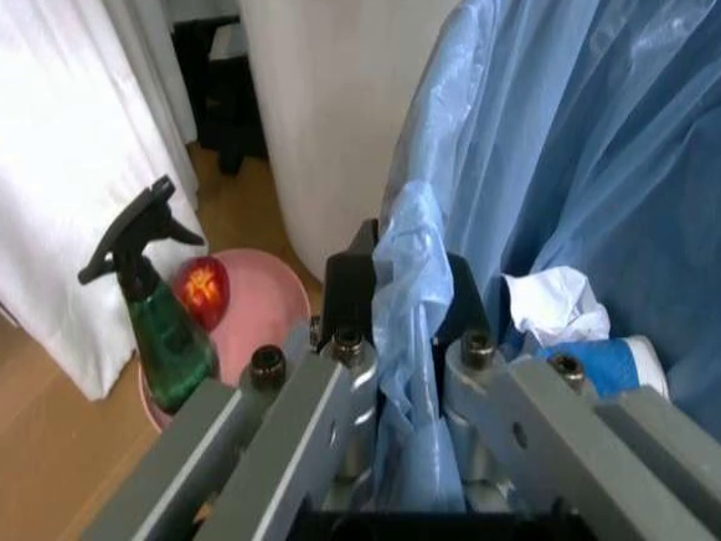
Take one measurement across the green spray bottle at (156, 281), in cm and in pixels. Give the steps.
True size ~ 18.8 cm
Edges: (116, 217), (216, 376)
Size in the image = sqrt((216 - 116)**2 + (376 - 217)**2) = 188 px
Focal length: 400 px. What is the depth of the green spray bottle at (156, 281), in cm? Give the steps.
Distance = focal length * true size / size in the image = 400 * 18.8 / 188 = 40.0 cm
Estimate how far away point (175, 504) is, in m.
0.07
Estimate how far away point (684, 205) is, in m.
0.20
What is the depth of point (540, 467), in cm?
7.1
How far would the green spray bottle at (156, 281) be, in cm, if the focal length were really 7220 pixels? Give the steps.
Distance = focal length * true size / size in the image = 7220 * 18.8 / 188 = 722.0 cm
